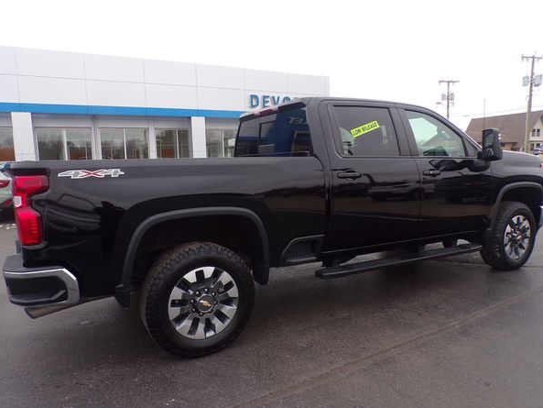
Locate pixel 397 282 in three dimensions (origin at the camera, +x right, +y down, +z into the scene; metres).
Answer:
(1.50, 0.94, 4.68)

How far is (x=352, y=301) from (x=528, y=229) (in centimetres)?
260

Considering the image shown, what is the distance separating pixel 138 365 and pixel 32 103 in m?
17.6

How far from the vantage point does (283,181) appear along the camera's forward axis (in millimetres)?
3222

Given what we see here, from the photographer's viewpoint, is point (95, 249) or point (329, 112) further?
point (329, 112)

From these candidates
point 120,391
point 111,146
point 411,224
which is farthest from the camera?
point 111,146

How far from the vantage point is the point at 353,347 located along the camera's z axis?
312 cm

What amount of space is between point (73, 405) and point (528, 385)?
2.92 metres

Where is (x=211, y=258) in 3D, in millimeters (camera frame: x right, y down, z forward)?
(-448, 407, 2980)

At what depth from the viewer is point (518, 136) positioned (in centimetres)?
6661

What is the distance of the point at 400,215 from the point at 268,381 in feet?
6.64

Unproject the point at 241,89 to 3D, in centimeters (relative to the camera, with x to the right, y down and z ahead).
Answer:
(-160, -606, 2083)

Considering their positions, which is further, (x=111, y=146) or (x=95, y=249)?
(x=111, y=146)

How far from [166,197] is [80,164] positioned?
0.60 metres

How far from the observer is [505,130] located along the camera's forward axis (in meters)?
69.5

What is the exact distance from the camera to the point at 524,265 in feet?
17.0

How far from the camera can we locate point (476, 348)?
304 centimetres

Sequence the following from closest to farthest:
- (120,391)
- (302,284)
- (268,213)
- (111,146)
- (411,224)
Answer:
(120,391)
(268,213)
(411,224)
(302,284)
(111,146)

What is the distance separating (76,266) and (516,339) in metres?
3.41

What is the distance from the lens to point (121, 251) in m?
2.79

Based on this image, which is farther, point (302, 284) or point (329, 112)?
point (302, 284)

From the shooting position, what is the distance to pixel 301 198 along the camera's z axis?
10.8 ft

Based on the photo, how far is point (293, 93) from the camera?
2204 cm
